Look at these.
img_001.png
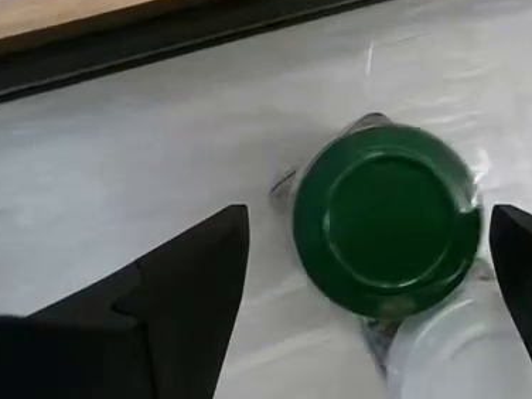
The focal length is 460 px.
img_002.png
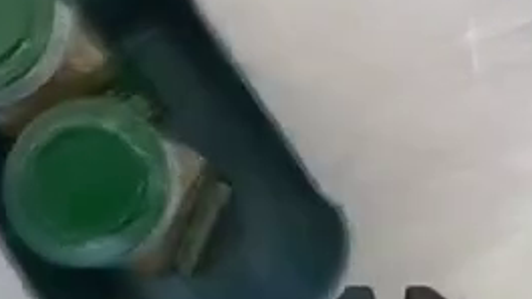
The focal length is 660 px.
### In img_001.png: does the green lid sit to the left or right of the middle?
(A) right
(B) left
(A)

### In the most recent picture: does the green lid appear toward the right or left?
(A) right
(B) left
(B)

